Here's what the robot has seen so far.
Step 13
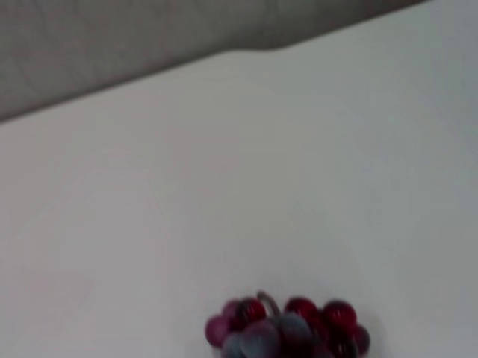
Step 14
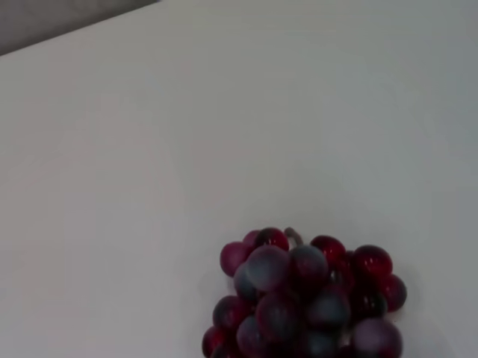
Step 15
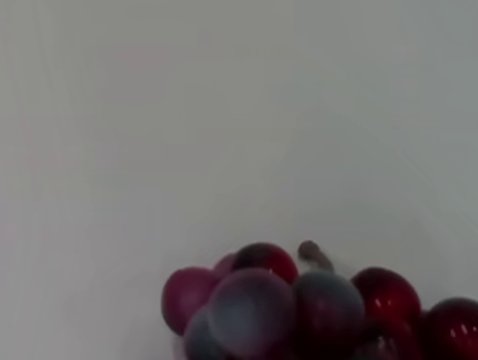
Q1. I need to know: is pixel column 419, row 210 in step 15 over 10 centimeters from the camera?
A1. Yes.

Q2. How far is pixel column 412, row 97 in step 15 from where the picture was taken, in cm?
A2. Approx. 28.7 centimeters.

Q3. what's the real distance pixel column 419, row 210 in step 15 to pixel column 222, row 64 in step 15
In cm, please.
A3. Approx. 7.9 centimeters.

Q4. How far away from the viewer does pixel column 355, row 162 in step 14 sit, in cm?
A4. Approx. 27.6 centimeters.

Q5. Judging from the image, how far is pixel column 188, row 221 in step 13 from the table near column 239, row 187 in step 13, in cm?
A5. Approx. 4.5 centimeters.

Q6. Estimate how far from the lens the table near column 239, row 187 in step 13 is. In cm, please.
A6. Approx. 33.5 centimeters.

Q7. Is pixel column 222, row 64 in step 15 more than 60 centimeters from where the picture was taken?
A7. No.

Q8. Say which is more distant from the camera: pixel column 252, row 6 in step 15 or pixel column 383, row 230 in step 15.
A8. Pixel column 252, row 6 in step 15.

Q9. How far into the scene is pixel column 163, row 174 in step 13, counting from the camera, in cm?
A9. Approx. 35.2 centimeters.

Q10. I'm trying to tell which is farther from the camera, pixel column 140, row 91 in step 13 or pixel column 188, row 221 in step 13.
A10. Pixel column 140, row 91 in step 13.

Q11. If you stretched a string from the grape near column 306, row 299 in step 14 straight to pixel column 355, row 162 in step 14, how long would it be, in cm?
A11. Approx. 11.3 centimeters.

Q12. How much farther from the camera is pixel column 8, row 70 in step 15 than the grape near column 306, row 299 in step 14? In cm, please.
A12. 11.7 centimeters.

